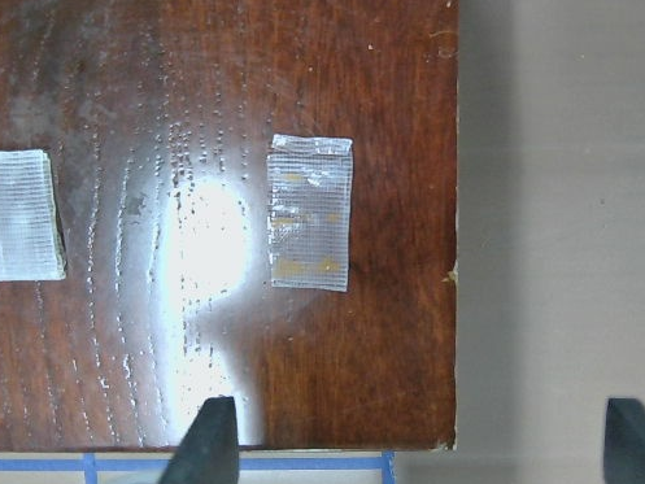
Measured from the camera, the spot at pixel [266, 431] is 256 mm away.
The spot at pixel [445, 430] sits 250 mm from the camera.
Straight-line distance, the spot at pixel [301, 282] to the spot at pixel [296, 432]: 64 mm.
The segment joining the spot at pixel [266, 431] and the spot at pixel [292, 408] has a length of 15 mm.
